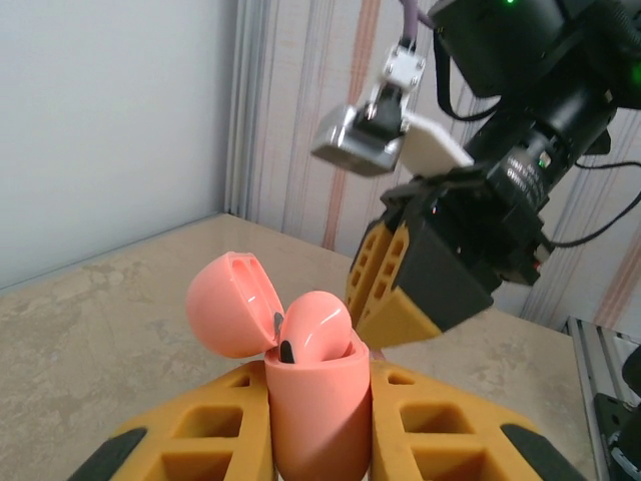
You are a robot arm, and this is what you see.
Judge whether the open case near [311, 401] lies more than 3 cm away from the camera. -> yes
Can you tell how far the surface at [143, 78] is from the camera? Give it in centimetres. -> roughly 69.7 cm
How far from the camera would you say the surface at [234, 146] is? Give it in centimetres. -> roughly 88.8 cm
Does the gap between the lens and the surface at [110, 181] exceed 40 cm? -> yes
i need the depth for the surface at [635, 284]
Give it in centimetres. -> roughly 62.4 cm
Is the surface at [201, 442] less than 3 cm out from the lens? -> no
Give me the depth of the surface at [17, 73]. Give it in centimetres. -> roughly 52.8 cm
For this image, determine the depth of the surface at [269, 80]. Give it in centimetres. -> roughly 82.1 cm
